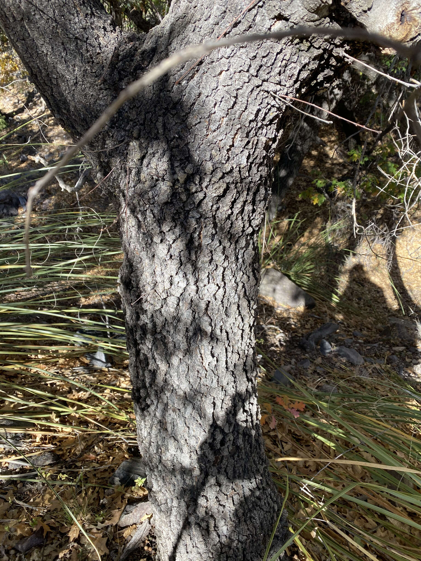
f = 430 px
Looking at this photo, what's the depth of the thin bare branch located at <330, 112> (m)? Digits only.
0.899
